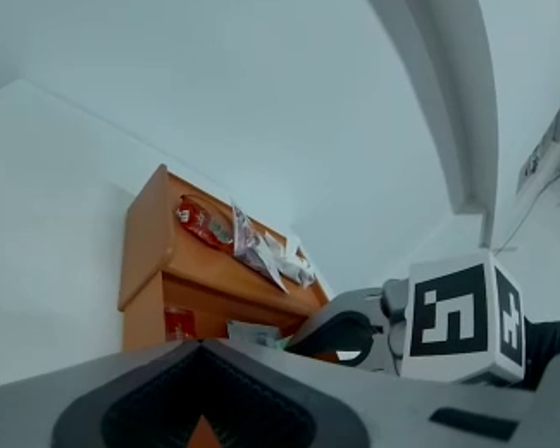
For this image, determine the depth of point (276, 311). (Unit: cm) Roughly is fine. 28 centimeters.
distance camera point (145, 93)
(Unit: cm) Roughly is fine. 41 centimeters.
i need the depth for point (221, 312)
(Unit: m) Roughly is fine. 0.26 meters.
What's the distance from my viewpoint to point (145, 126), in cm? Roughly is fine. 45 centimeters.
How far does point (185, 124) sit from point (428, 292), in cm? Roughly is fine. 50 centimeters.
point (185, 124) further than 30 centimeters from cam Yes.
